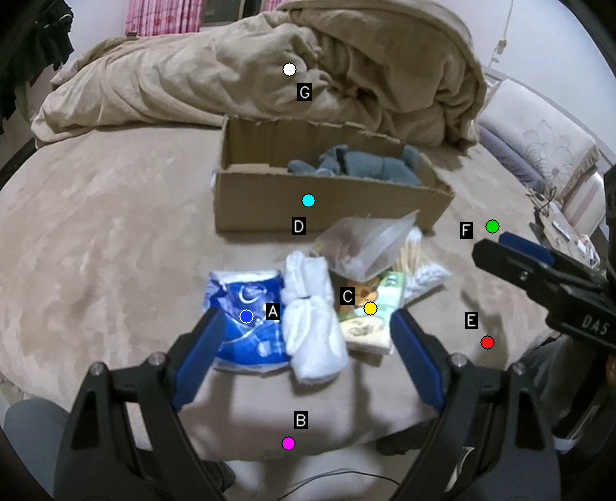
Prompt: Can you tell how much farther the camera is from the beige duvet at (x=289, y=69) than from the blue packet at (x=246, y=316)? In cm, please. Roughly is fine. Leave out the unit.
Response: 16

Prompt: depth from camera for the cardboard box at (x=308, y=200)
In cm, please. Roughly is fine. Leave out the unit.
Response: 20

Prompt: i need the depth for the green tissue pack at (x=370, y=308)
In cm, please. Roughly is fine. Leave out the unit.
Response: 16

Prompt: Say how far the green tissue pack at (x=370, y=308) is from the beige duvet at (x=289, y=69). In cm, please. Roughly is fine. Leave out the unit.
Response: 39

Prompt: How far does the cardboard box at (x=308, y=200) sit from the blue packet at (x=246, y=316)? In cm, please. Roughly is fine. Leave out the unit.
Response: 10

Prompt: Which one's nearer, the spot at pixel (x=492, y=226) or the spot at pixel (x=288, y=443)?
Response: spot at pixel (x=288, y=443)

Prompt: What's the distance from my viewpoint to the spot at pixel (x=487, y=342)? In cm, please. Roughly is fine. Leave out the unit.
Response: 19

